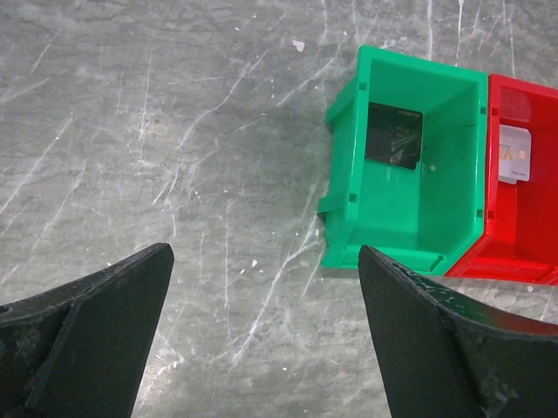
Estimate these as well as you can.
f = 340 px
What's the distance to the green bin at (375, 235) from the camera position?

The camera is 34.2 centimeters from the green bin at (375, 235).

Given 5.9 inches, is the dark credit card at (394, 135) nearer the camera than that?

nope

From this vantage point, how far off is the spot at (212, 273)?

It's roughly 31.0 centimeters from the lens.

